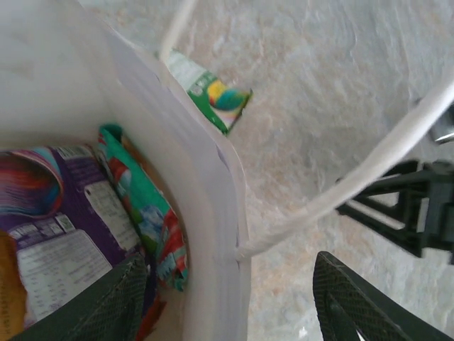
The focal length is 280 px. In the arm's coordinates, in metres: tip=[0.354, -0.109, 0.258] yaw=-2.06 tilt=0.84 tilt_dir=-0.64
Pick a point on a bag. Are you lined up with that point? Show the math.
Bag: pixel (73, 77)
Going straight down, the gripper lands at: (196, 271)
Offset right in the image ~ -0.085 m
Offset up in the image ~ 0.109 m
Image right, in the arm's axes = (cos(yaw), sin(yaw)) = (cos(-2.06), sin(-2.06)) = (-0.470, -0.883)
Image up, in the arm's axes = (-sin(yaw), cos(yaw)) = (0.883, -0.470)
Move = offset right * image right + offset up * image up = -0.085 * (-0.470, -0.883) + 0.109 * (0.883, -0.470) = (0.136, 0.024) m
Goal = tip + move = (0.354, -0.109) + (0.136, 0.024) = (0.490, -0.085) m
Distance to move = sqrt(0.136**2 + 0.024**2) = 0.138 m
Lined up (within 0.02 m)? 0.138 >= 0.02, so no
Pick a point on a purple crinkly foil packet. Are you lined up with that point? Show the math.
Purple crinkly foil packet: pixel (65, 217)
Going straight down, the gripper lands at: (196, 271)
Offset right in the image ~ -0.094 m
Offset up in the image ~ 0.034 m
Image right, in the arm's axes = (cos(yaw), sin(yaw)) = (cos(-2.06), sin(-2.06)) = (-0.470, -0.883)
Image up, in the arm's axes = (-sin(yaw), cos(yaw)) = (0.883, -0.470)
Move = offset right * image right + offset up * image up = -0.094 * (-0.470, -0.883) + 0.034 * (0.883, -0.470) = (0.074, 0.067) m
Goal = tip + move = (0.354, -0.109) + (0.074, 0.067) = (0.428, -0.042) m
Distance to move = sqrt(0.074**2 + 0.067**2) = 0.100 m
Lined up (within 0.02 m)? 0.100 >= 0.02, so no
